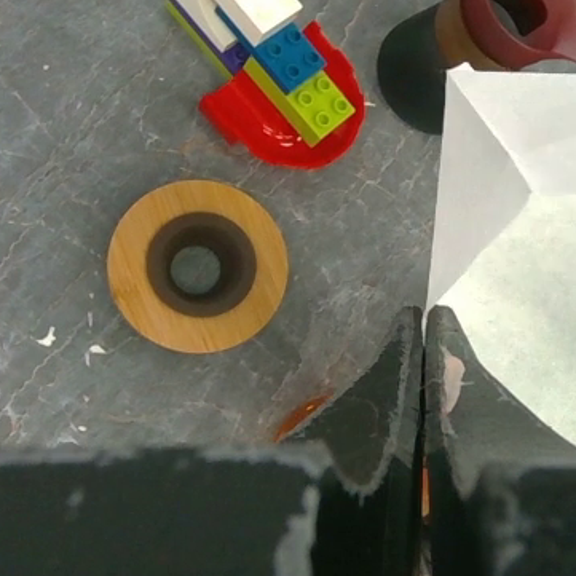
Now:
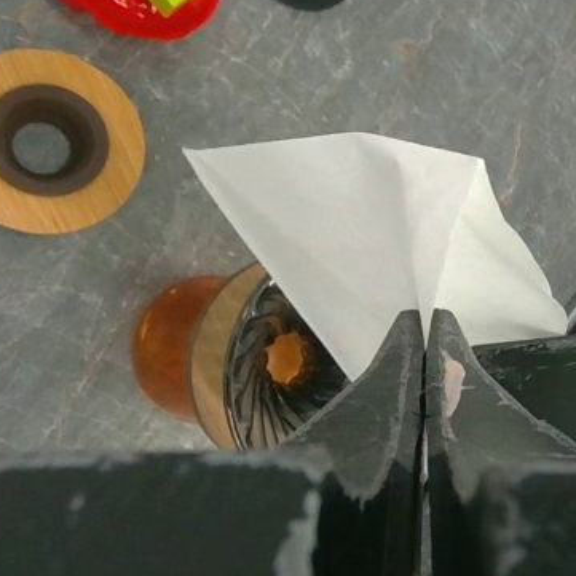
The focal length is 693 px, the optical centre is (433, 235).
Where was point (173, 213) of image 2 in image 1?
[308, 331]
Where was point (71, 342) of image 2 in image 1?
hidden
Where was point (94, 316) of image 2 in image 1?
[233, 432]
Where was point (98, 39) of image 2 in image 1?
[249, 167]
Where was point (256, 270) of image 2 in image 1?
hidden
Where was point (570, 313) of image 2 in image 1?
out of view
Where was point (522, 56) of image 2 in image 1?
out of view
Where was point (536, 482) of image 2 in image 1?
on the gripper
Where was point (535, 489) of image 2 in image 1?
on the gripper
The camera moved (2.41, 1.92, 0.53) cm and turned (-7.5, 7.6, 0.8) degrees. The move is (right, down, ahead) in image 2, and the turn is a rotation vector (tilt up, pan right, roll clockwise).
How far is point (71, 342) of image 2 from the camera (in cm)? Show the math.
Same point in image 1: hidden, so can't triangulate
Depth by eye ≈ 38.6 cm
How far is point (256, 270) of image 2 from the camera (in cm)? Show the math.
Same point in image 1: hidden, so can't triangulate
Depth by eye ≈ 30.6 cm
